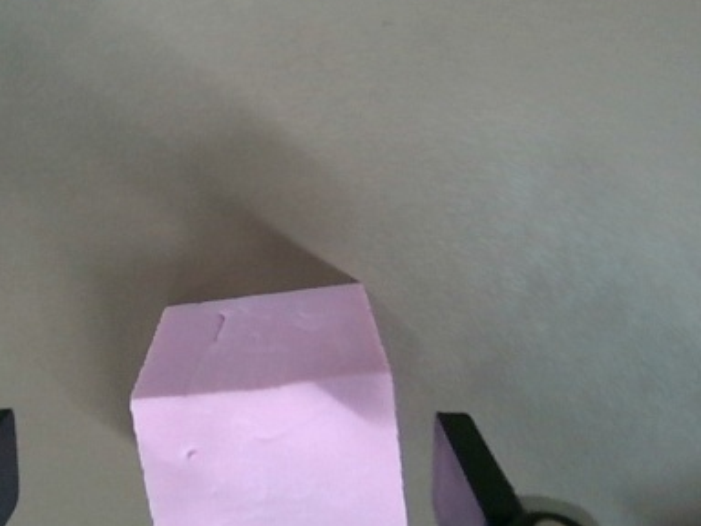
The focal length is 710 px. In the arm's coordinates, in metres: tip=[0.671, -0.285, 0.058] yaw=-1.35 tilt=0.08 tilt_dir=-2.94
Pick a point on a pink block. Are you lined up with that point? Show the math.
Pink block: pixel (267, 450)
Going straight down, the gripper lands at: (225, 446)
Gap right in the image ≈ 0.010 m
Gap up in the image ≈ -0.001 m
Image right, in the arm's axes = (cos(yaw), sin(yaw)) = (cos(-1.35), sin(-1.35)) = (0.219, -0.976)
Image up, in the arm's axes = (-sin(yaw), cos(yaw)) = (0.976, 0.219)
Move = gap right × image right + gap up × image up = 0.010 × (0.219, -0.976) + (-0.001) × (0.976, 0.219) = (0.001, -0.010) m
Target = tip + move = (0.671, -0.285) + (0.001, -0.010) = (0.672, -0.295) m
Length of the move = √(0.001² + (-0.010)²) = 0.010 m
Lined up (within 0.02 m)? 0.010 < 0.02, so yes
